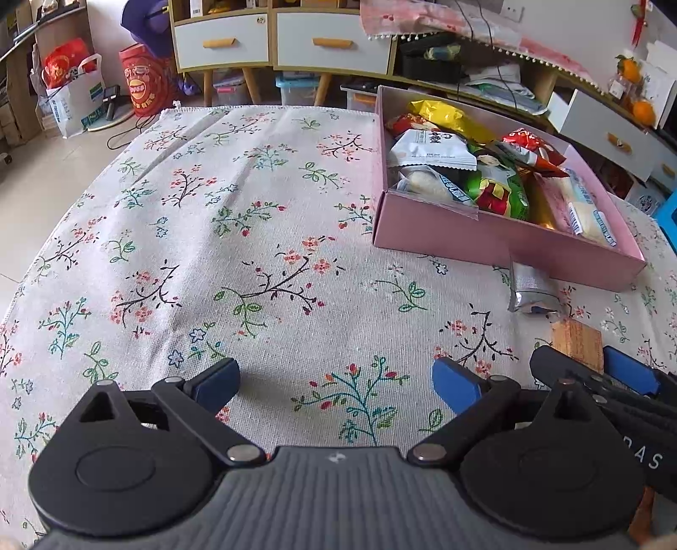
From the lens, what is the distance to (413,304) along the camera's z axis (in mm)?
182

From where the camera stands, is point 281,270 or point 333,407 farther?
point 281,270

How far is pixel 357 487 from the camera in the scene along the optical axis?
50 millimetres

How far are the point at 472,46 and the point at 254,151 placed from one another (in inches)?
36.63

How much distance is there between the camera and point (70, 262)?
18.4 cm

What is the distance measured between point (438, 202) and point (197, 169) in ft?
0.688

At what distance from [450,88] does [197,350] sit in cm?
101.9

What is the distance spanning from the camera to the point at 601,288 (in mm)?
205

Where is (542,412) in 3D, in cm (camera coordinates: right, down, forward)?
(5.4, 3.3, 6.4)

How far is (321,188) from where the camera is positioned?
238 mm

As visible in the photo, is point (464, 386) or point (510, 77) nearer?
point (464, 386)

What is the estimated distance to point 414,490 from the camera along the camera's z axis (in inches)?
1.93

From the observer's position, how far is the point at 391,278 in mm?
191

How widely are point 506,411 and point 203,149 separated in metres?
0.318

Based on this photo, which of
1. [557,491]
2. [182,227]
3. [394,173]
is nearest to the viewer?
[557,491]

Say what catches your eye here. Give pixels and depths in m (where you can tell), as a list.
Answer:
- silver packet [531,288]: 0.179 m
- floor [63,165]
- tablecloth [212,237]: 0.200 m
- pink box [487,237]: 0.182 m

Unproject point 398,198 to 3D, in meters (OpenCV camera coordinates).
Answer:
(0.035, -0.050, 0.168)

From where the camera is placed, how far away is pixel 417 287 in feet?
0.616
